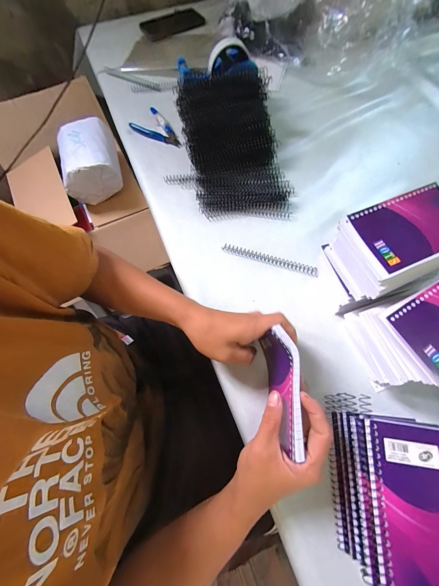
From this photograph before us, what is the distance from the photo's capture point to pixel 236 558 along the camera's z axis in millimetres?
714

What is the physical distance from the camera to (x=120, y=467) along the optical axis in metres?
0.247

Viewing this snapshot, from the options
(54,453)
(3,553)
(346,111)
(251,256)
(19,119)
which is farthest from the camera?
(19,119)

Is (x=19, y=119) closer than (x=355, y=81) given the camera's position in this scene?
No

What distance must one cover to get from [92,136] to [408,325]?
712 millimetres

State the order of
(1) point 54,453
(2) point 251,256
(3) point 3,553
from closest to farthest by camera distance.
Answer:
(3) point 3,553 → (1) point 54,453 → (2) point 251,256

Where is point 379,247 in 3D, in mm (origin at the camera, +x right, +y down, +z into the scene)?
(174, -49, 244)

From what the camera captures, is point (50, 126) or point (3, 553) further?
point (50, 126)

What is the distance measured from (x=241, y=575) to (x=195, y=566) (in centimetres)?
79.6

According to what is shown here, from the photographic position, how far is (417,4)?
1.336 ft

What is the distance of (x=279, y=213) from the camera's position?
1.313 ft

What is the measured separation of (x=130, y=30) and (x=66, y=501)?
989 millimetres

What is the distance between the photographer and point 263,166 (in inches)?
16.60

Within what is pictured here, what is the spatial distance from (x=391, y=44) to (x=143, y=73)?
1.695ft

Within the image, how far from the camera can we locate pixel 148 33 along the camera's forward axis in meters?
0.622

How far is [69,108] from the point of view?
0.624 m

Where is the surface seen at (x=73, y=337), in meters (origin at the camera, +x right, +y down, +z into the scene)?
(-0.154, 0.046, 0.236)

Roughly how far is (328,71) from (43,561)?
857mm

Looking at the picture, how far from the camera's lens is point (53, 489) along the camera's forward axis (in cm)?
18.0

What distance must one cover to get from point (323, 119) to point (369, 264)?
1.426ft

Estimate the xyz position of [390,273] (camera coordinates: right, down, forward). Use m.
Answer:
(0.177, -0.020, 0.233)

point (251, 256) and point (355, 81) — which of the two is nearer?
point (251, 256)

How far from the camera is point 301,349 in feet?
1.044
